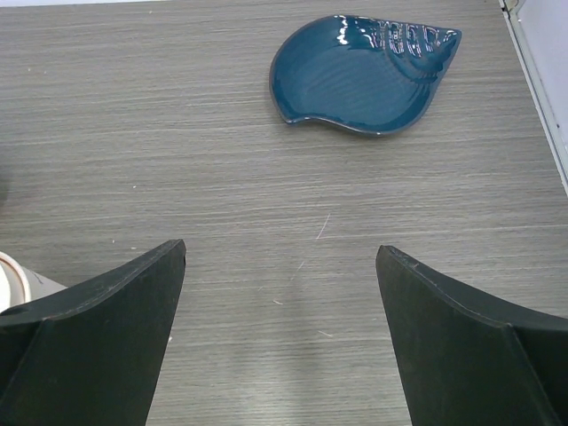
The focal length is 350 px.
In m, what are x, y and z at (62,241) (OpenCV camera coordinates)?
(-0.211, 0.028, 0.326)

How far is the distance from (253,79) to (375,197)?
0.193 m

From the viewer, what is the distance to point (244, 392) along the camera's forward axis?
0.276 meters

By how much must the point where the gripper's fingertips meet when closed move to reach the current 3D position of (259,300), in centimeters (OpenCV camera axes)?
(-2.0, 5.8, 15.3)

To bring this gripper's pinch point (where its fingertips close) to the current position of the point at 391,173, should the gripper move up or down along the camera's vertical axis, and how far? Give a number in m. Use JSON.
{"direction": "up", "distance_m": 0.057}

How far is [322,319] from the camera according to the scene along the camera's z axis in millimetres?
295

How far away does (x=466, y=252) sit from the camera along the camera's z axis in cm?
31.4

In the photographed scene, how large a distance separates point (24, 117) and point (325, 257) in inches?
14.24

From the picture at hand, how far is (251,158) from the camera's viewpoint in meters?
0.355

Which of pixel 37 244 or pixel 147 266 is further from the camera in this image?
pixel 37 244

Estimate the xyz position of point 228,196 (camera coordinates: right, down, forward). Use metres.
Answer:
(-0.055, -0.016, 0.340)

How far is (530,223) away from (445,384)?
12.03 inches

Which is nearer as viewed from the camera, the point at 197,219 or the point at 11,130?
the point at 197,219

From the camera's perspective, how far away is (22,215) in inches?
13.26

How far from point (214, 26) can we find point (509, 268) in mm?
419

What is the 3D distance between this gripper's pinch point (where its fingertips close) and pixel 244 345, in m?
0.171

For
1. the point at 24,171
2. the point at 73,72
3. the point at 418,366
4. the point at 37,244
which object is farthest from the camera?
the point at 73,72

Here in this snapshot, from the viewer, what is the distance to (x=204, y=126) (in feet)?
1.216

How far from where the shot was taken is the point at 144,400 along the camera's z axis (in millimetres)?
109

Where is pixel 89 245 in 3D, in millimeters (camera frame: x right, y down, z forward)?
(-184, 31, 324)

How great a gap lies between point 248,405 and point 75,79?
394mm

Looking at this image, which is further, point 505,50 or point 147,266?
point 505,50

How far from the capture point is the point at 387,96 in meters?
0.357

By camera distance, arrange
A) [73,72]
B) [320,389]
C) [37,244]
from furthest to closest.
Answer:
[73,72], [37,244], [320,389]

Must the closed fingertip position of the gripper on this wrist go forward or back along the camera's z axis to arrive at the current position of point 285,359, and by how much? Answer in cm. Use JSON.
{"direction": "forward", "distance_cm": 13.5}

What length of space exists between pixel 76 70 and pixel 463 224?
0.456 meters

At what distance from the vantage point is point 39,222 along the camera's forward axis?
334mm
